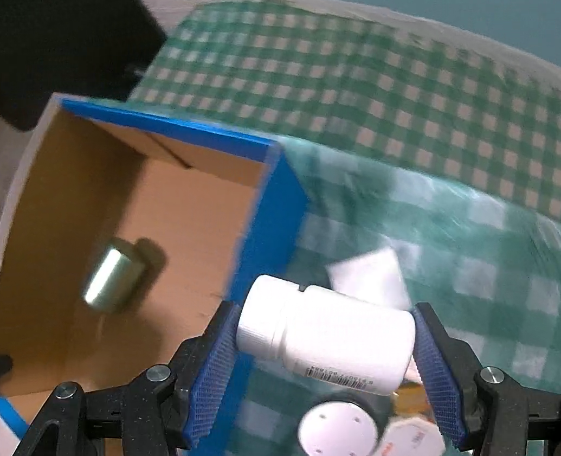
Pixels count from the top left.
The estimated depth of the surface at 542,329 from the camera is 207 mm.
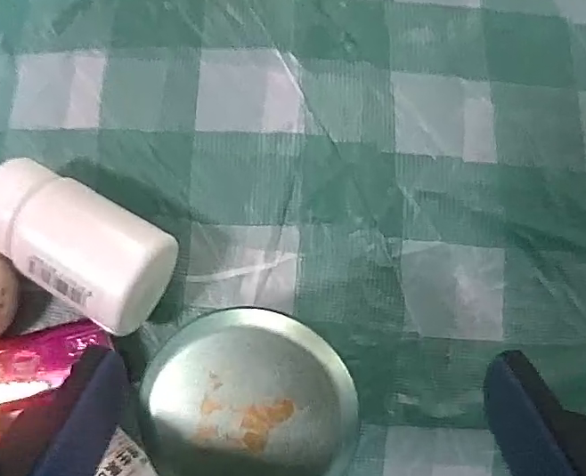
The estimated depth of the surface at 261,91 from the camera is 175 mm.
